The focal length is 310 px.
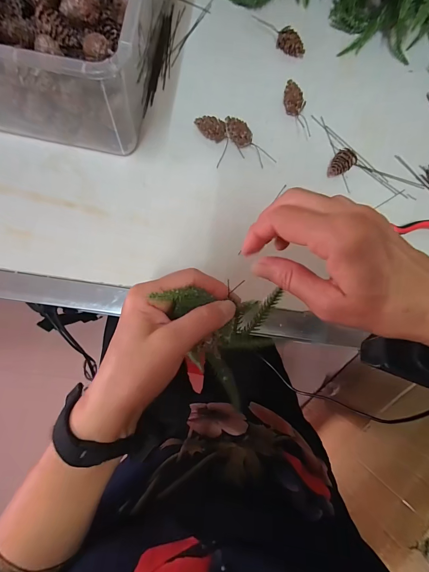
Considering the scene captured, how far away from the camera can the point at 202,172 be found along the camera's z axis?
1.151 feet

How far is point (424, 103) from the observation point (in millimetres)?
381

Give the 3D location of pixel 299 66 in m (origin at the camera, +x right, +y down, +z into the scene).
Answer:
(0.104, -0.269, 0.375)

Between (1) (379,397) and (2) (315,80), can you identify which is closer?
(2) (315,80)

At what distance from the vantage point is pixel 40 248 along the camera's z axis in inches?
12.77

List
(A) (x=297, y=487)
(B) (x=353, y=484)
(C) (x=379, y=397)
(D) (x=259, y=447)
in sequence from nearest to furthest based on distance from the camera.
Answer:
(A) (x=297, y=487)
(D) (x=259, y=447)
(B) (x=353, y=484)
(C) (x=379, y=397)

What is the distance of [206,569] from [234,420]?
186 millimetres

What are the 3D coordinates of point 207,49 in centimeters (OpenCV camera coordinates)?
(-0.8, -28.4, 36.8)

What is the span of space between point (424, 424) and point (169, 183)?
0.796 meters

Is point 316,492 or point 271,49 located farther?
point 271,49

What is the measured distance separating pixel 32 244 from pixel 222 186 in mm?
214

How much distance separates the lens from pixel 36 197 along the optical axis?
33.0 centimetres

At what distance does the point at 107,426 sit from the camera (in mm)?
212

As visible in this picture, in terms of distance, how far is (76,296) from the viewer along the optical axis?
1.061 feet

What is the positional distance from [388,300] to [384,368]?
0.064 metres

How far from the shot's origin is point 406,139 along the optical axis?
377mm

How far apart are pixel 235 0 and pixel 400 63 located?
222 millimetres

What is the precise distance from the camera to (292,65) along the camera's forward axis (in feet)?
1.229

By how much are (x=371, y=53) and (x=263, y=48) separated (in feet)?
0.458

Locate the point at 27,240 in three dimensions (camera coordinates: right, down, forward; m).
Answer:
(-0.198, -0.048, 0.323)

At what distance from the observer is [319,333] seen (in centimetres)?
33.9

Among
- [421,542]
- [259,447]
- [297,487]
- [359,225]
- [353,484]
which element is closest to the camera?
[359,225]

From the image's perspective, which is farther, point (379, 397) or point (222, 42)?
point (379, 397)
